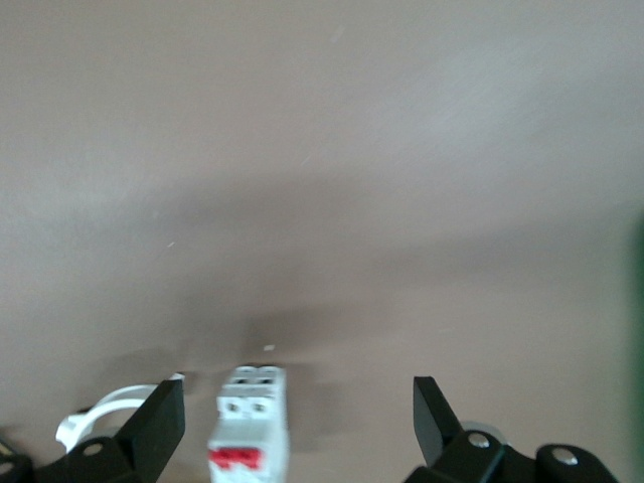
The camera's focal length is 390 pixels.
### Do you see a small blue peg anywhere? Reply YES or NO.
NO

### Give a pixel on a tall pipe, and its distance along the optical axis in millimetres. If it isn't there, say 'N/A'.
N/A

